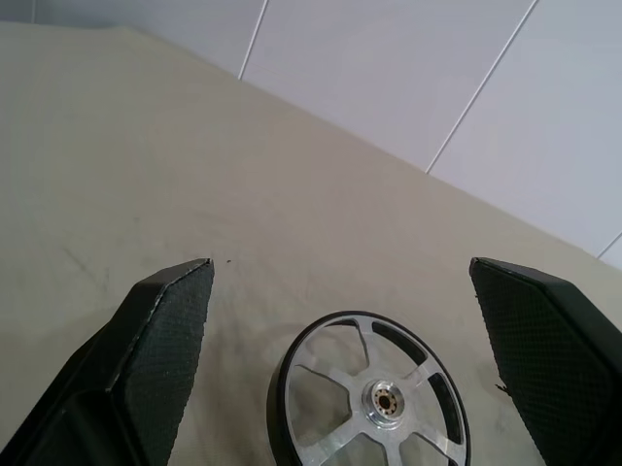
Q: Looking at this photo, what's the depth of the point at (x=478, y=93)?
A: 642 mm
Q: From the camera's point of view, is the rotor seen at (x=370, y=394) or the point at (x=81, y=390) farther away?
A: the rotor seen at (x=370, y=394)
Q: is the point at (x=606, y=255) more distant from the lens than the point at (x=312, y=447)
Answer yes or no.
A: yes
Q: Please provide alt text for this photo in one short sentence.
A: A silver spoked wheel with a black rim lies on a beige surface between two black gripper fingers.
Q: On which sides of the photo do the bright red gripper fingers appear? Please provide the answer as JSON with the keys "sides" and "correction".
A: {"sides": ["left", "right"], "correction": "The gripper fingers are black, not bright red."}
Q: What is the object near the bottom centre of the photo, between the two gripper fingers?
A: A spoked metal wheel or rotor
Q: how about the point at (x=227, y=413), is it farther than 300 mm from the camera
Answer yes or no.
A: no
